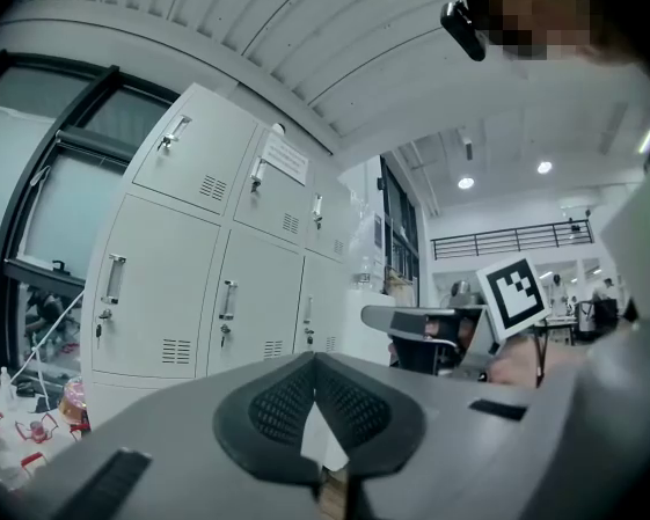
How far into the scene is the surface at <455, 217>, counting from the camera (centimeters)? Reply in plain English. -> The estimated depth of the surface at <455, 217> from the camera is 552.8 centimeters.
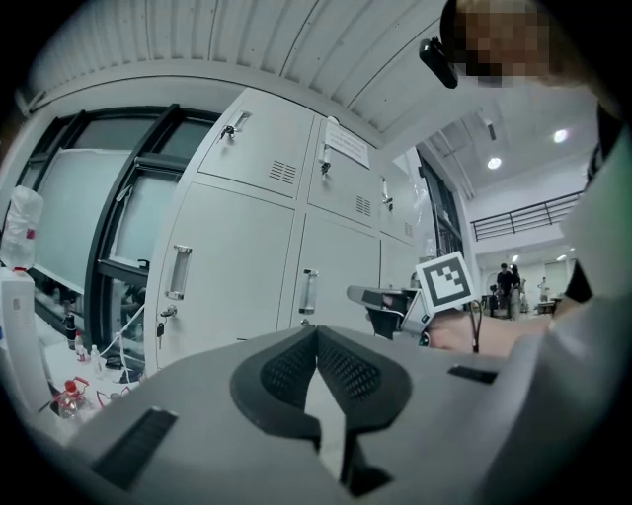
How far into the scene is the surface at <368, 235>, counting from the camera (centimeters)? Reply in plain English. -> The estimated depth of the surface at <368, 235> from the camera is 48.4 centimeters.
